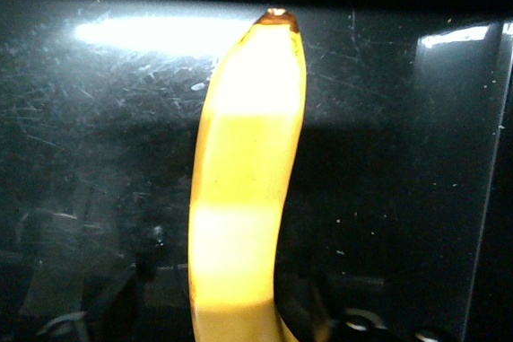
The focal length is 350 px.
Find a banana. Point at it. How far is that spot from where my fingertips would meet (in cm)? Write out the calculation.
Where the fingertips would meet: at (223, 284), depth ≈ 16.4 cm
Banana: at (244, 204), depth ≈ 11.8 cm
Ahead = object depth - fingertip depth = 11.8 - 16.4 = -4.6 cm
Right of the fingertips ≈ 1.0 cm
Down from the fingertips ≈ -4.5 cm
Total distance = √(ahead² + right² + down²) = √((-4.6)² + 1.0² + (-4.5)²) = 6.5 cm
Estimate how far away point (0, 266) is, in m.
0.159
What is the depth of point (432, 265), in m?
0.163
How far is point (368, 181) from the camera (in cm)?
15.4
